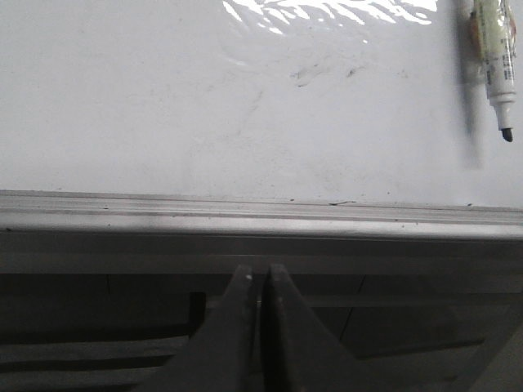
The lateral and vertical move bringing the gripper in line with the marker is 145 mm to the right and 72 mm up.
